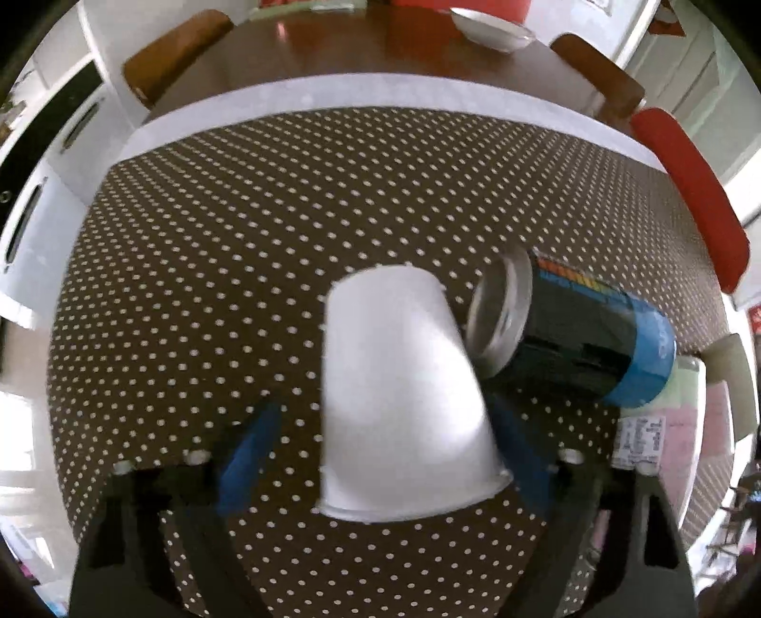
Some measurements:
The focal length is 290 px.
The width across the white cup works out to 0.057 metres.
